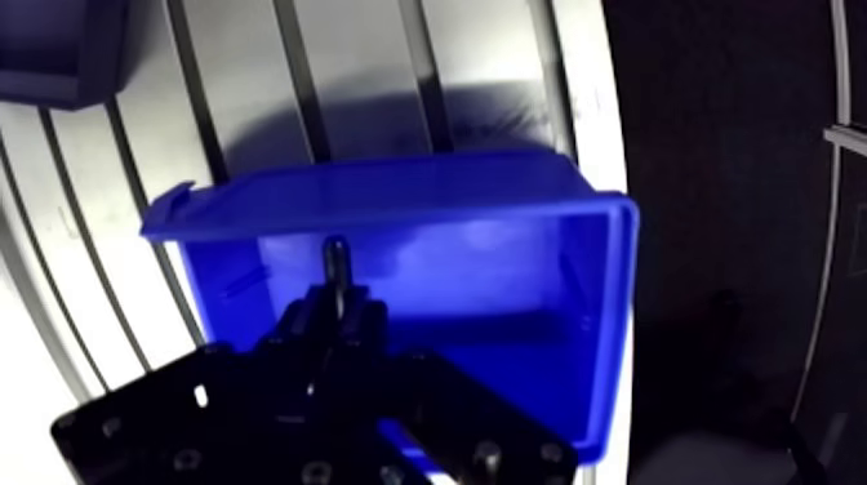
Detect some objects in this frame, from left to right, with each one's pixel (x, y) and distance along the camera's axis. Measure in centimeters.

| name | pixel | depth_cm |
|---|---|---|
| dark plastic bin | [65, 54] | 17.8 |
| blue plastic bin | [511, 267] | 21.7 |

